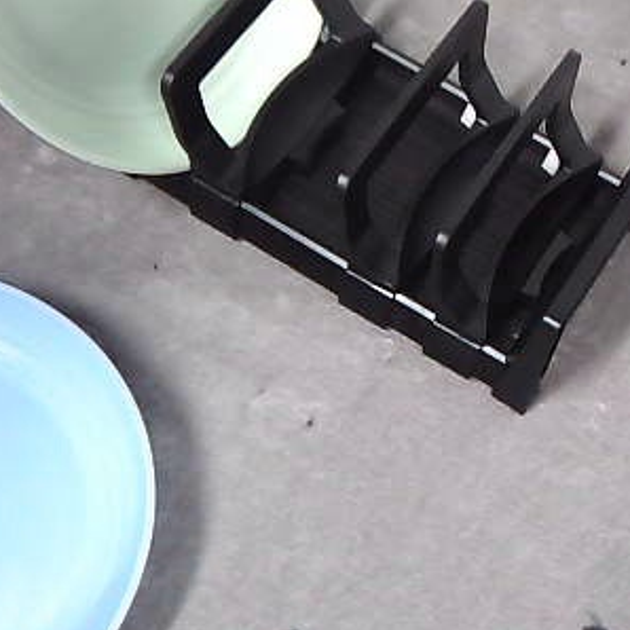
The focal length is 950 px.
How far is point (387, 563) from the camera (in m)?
0.372
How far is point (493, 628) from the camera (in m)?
0.367
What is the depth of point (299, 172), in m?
0.407
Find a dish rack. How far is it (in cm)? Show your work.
Pixel: (459, 216)
Endpoints: (215, 15), (610, 256)
Size in pixels = √((610 − 215)² + (256 − 15)²) = 463 px
Actual size ≈ 17.5 cm
Distance from the camera = focal length × actual size / size in pixels = 950 × 17.5 / 463 = 35.9 cm
